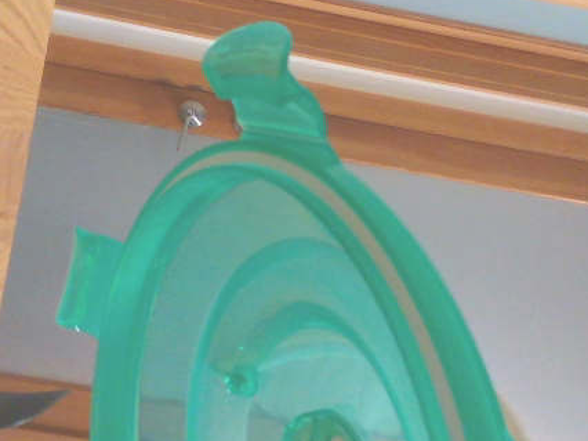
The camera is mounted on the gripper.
How far is the surface at (x=258, y=15) from where the picture was taken? -> 2.16 m.
Given 1 m, is the surface at (x=537, y=183) nearer the camera than that? Write 1 for yes and 0 for no. -> 0
Quick one: depth of the surface at (x=124, y=15)? -> 2.14 m.
Length of the straight line joining the surface at (x=124, y=15) and the surface at (x=452, y=85)? -> 0.87 m.
Using depth, how far is the surface at (x=497, y=137) from the surface at (x=258, y=15)? -> 0.74 m.
Distance, the surface at (x=537, y=183) to the surface at (x=474, y=130)? -> 0.22 m.
Distance of the surface at (x=452, y=85) from camera < 4 m? Write 1 for yes and 0 for no. -> 1
How far from the camera would you say the surface at (x=497, y=137) is? -> 2.32 m.
